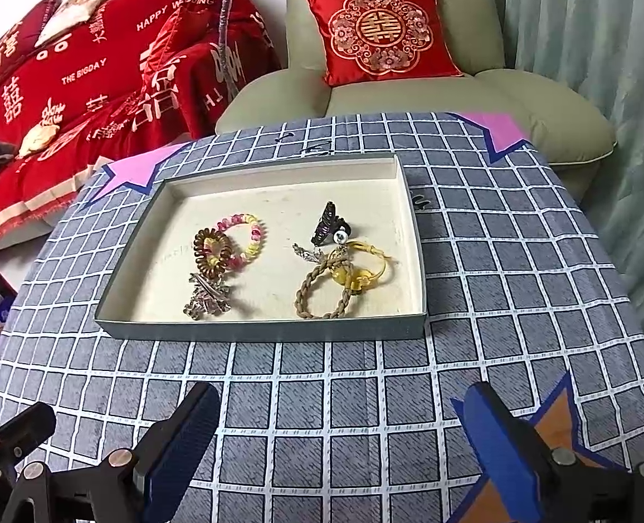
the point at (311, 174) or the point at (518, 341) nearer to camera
the point at (518, 341)
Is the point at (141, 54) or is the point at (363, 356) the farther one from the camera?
the point at (141, 54)
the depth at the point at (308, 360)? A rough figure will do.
about 253 millimetres
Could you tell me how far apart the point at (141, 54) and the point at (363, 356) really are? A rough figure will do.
about 1609 millimetres
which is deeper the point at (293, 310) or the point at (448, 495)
the point at (293, 310)
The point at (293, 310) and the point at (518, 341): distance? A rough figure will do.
about 187 millimetres
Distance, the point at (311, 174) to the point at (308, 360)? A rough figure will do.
about 222 millimetres
